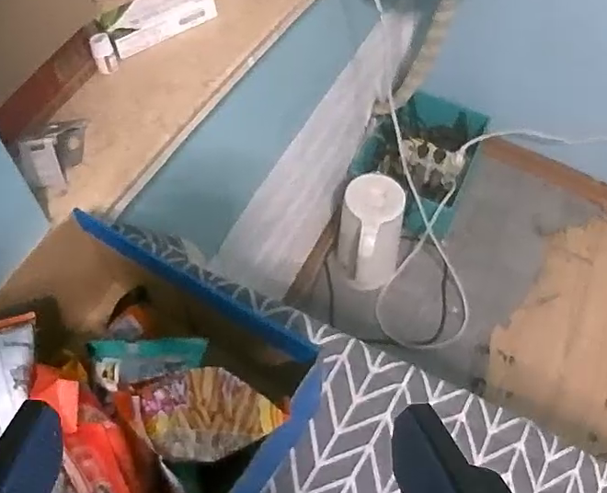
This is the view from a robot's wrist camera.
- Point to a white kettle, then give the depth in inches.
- column 368, row 230, 41.8 inches
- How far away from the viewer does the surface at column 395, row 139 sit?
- approximately 53.7 inches
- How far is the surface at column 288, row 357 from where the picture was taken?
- approximately 14.3 inches
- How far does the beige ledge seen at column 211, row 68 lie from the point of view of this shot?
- approximately 23.8 inches
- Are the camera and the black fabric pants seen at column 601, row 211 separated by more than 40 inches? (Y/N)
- not found
